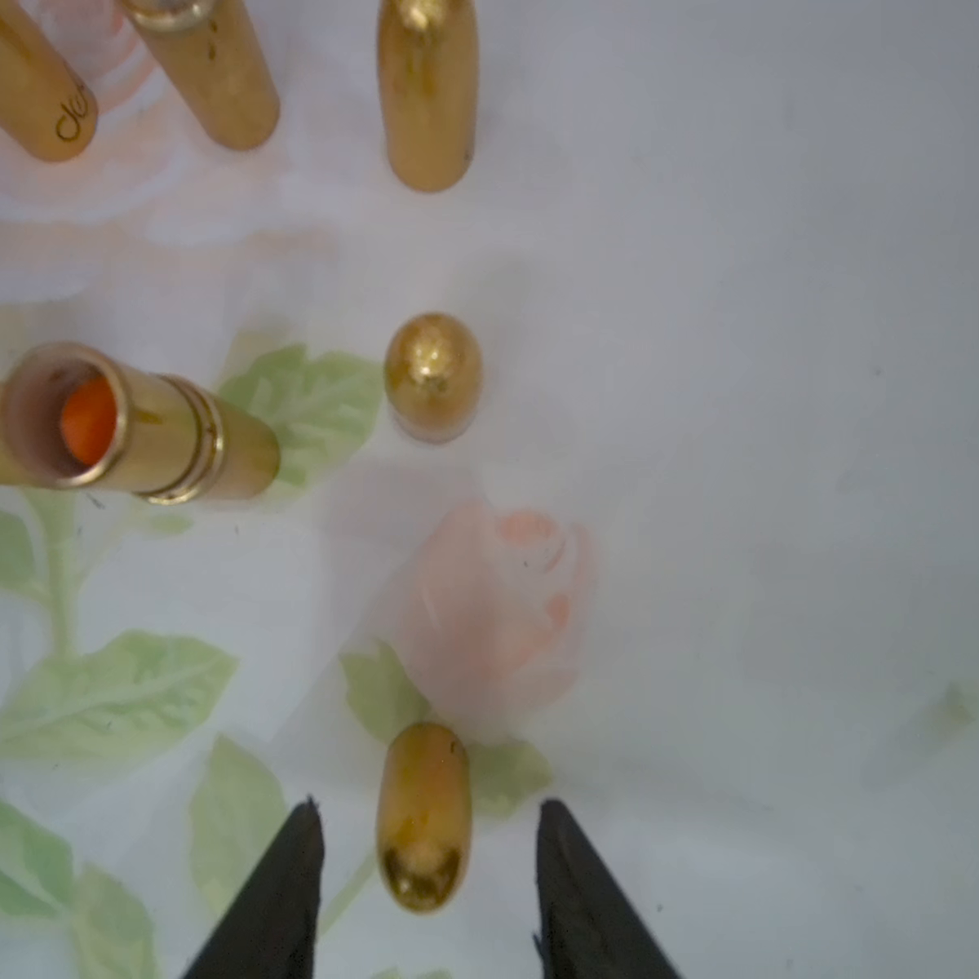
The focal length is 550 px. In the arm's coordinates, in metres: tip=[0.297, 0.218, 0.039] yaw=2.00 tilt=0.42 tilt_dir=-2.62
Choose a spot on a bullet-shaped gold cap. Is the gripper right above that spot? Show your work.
Bullet-shaped gold cap: at (423, 804)
Where the gripper would land: (431, 824)
Gap right in the image ~ -0.002 m
Gap up in the image ~ 0.001 m
Image right, in the arm's axes = (cos(yaw), sin(yaw)) = (cos(2.00), sin(2.00)) = (-0.416, 0.909)
Image up, in the arm's axes = (-sin(yaw), cos(yaw)) = (-0.909, -0.416)
Move = gap right * image right + gap up * image up = -0.002 * (-0.416, 0.909) + 0.001 * (-0.909, -0.416) = (0.000, -0.002) m
New position = tip + move = (0.297, 0.218) + (0.000, -0.002) = (0.297, 0.216) m
Distance to move = sqrt(0.000**2 + (-0.002)**2) = 0.002 m
Lined up (within 0.02 m)? 0.002 < 0.02, so yes
